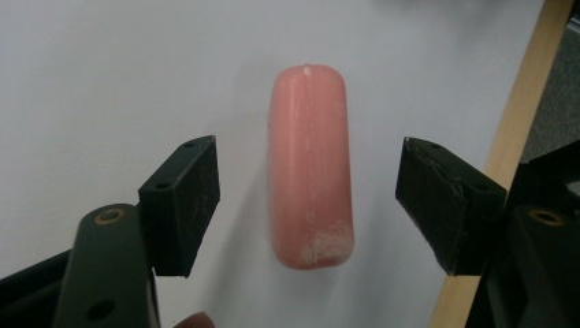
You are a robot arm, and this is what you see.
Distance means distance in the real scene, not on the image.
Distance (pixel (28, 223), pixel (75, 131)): 49 millimeters.
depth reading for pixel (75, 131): 150 millimeters.
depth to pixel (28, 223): 141 millimeters.
